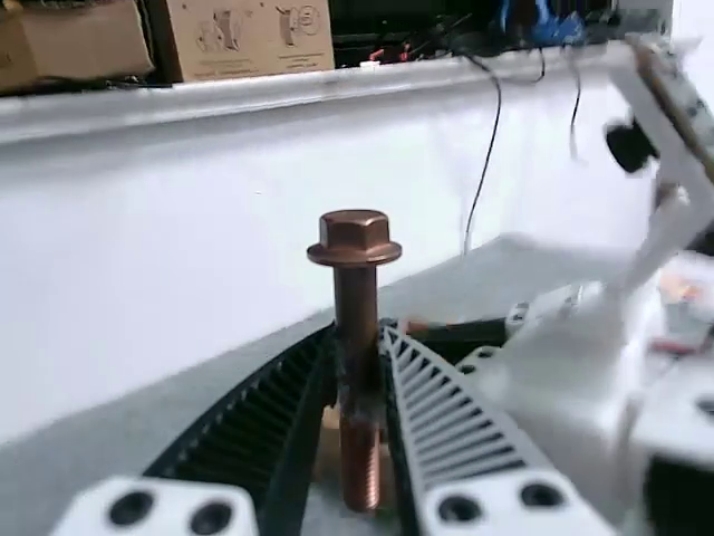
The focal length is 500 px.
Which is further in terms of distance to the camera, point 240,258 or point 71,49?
point 240,258

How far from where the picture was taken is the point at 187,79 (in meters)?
0.481

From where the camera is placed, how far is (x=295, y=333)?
561 millimetres

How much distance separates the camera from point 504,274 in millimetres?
634

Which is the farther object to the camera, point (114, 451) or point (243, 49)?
point (243, 49)

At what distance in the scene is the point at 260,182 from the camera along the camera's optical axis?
52.8 centimetres

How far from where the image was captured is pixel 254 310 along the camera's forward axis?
545 millimetres

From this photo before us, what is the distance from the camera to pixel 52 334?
42.6cm

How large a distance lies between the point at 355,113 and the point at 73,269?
1.122 ft

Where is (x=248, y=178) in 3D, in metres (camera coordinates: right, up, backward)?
(-0.112, 0.092, -0.518)

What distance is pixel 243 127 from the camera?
1.663 feet

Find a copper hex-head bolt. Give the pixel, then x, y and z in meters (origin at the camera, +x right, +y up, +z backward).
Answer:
(357, 285), at (0.000, -0.004, -0.111)

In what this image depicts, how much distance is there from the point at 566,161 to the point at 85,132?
2.538 feet

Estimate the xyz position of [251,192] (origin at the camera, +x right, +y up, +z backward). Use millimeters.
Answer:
(-109, 78, -523)

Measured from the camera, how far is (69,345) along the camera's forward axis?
435mm

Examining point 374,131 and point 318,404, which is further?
point 374,131

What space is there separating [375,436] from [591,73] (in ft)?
3.153

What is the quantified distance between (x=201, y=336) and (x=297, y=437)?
0.445m
